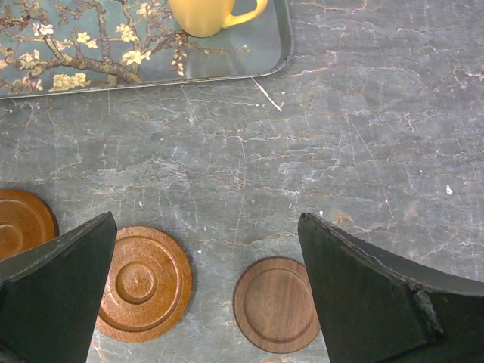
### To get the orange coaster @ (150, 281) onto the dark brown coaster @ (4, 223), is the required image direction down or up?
Up.

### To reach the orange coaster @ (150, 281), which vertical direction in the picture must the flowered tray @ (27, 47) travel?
Down.

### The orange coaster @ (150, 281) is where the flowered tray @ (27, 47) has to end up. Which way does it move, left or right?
Right.

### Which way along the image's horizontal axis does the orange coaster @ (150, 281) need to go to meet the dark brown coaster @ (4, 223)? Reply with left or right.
Left.

